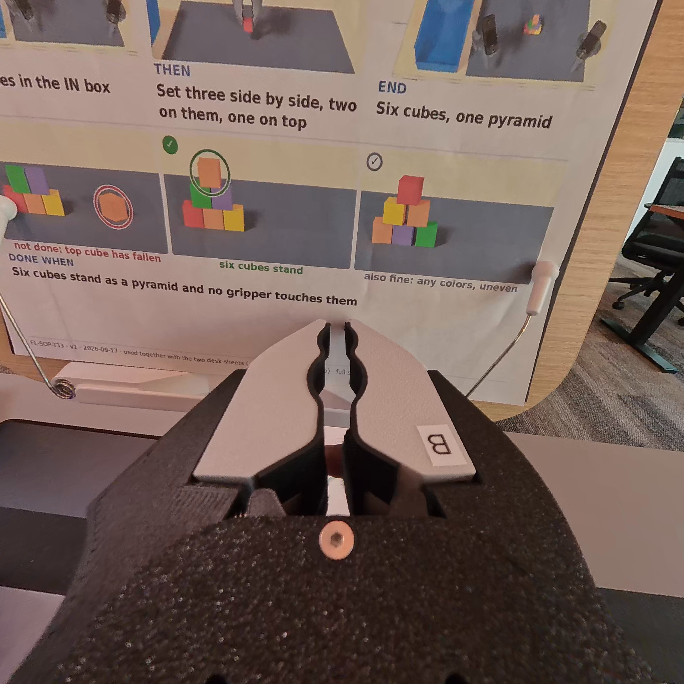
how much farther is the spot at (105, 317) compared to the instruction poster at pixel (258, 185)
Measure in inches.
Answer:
1.0 inches.
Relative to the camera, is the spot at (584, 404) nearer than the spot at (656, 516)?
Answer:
No.
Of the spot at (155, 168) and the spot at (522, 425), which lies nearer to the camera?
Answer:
The spot at (155, 168).
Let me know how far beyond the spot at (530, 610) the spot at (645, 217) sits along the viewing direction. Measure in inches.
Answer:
82.8 inches.
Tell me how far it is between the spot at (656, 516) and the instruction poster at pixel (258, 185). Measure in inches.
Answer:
17.1 inches.
